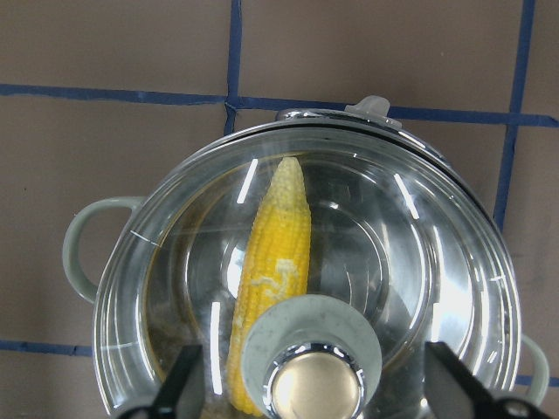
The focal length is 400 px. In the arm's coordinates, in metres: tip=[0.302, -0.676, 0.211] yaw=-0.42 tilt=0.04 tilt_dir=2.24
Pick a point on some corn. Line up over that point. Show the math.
Corn: pixel (274, 274)
Where the gripper would land: (311, 349)
Gap right in the image ~ -0.022 m
Gap up in the image ~ 0.007 m
Image right, in the arm's axes = (cos(yaw), sin(yaw)) = (cos(-0.42), sin(-0.42)) = (0.913, -0.408)
Image up, in the arm's axes = (-sin(yaw), cos(yaw)) = (0.408, 0.913)
Move = gap right * image right + gap up * image up = -0.022 * (0.913, -0.408) + 0.007 * (0.408, 0.913) = (-0.017, 0.015) m
New position = tip + move = (0.302, -0.676) + (-0.017, 0.015) = (0.285, -0.661) m
Length of the move = sqrt((-0.017)**2 + 0.015**2) = 0.023 m
Already lined up (within 0.02 m)? 0.023 >= 0.02, so no
